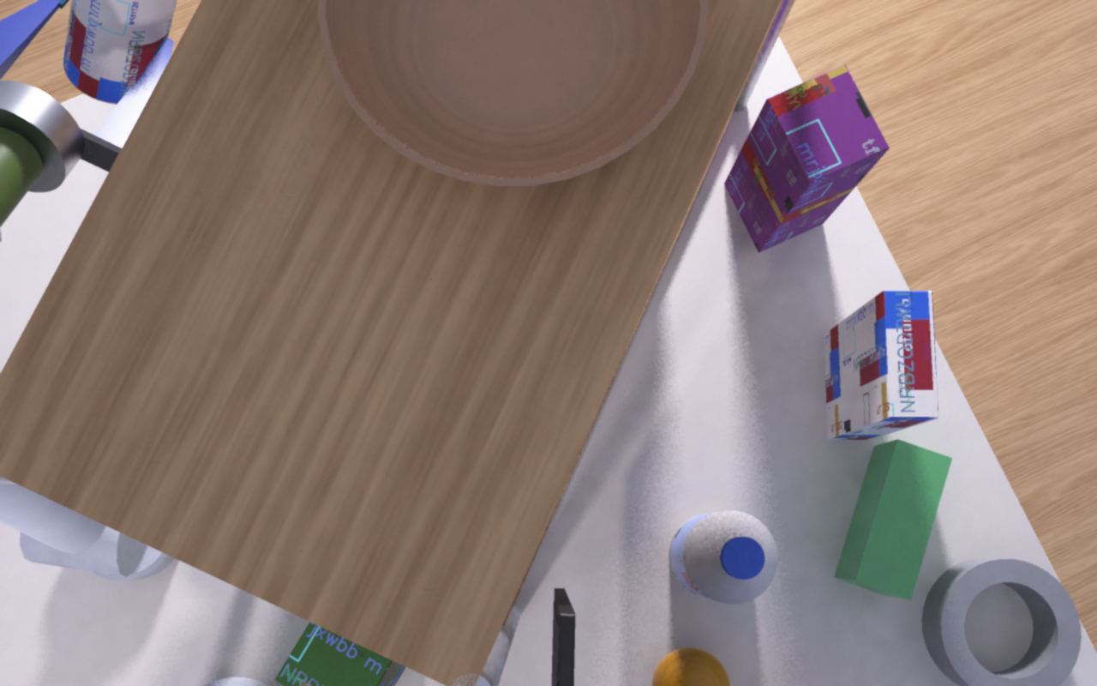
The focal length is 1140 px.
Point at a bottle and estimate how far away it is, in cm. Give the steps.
Location: (724, 556)
Endpoints: (709, 597), (738, 511)
Size in the image = sqrt((738 - 709)^2 + (597 - 511)^2) = 91 px
True size: about 6.7 cm
Depth = focal length * true size / size in the image = 1140 * 6.7 / 91 = 83.9 cm
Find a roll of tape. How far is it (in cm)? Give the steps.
Location: (1044, 609)
Endpoints: (922, 622), (1079, 622)
Size in the image = 1079 - 922 = 157 px
True size: about 12.1 cm
Depth = focal length * true size / size in the image = 1140 * 12.1 / 157 = 87.9 cm
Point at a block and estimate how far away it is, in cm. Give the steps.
Location: (893, 519)
Endpoints: (871, 590), (916, 445)
Size in the image = sqrt((916 - 871)^2 + (590 - 445)^2) = 152 px
True size: about 12.2 cm
Depth = focal length * true size / size in the image = 1140 * 12.2 / 152 = 91.5 cm
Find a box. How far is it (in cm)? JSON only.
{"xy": [882, 367], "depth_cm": 83.6}
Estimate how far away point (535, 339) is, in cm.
46.1
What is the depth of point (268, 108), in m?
0.477
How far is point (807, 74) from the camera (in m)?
2.039
